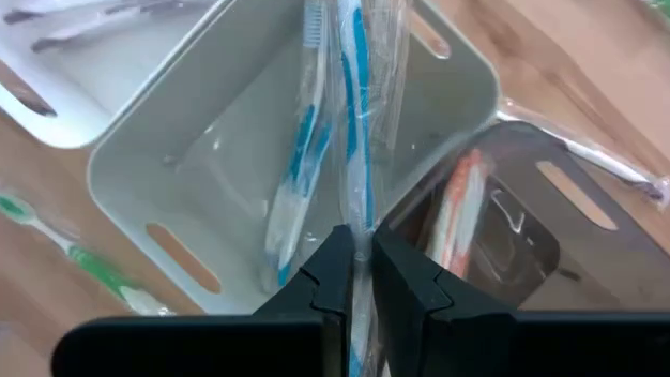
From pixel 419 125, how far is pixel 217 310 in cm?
17.7

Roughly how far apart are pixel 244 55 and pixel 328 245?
0.169 metres

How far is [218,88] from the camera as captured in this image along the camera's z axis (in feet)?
0.734

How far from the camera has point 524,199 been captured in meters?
0.257

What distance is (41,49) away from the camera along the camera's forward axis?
0.231m

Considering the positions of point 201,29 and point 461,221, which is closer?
point 201,29

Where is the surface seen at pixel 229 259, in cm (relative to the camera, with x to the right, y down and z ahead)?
(-7.2, 4.8, 23.9)

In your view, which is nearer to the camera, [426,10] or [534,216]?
[426,10]

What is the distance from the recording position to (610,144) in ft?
0.836

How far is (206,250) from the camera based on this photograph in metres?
0.228

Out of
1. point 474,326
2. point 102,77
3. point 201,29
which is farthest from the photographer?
point 102,77

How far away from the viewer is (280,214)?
230 millimetres

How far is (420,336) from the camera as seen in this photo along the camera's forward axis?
2.61 inches

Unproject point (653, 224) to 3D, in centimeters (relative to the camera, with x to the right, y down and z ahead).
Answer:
(23.6, 2.7, 25.7)

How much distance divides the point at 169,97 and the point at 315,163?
0.302ft

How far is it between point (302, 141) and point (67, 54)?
0.176 meters

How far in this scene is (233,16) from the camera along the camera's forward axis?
0.592 feet
